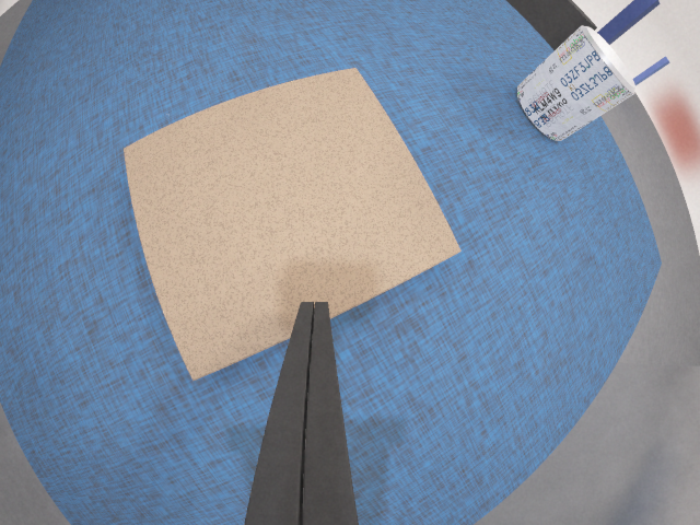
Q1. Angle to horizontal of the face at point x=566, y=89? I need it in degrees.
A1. 90 deg

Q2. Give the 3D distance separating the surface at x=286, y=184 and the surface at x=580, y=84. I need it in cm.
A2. 24.7 cm

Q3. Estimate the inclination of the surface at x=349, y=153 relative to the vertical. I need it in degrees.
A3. 90 deg

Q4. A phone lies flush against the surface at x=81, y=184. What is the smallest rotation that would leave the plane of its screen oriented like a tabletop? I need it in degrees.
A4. 0 deg

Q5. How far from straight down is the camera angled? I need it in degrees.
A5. 15 deg

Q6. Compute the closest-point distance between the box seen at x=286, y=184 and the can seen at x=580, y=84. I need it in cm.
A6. 16.4 cm

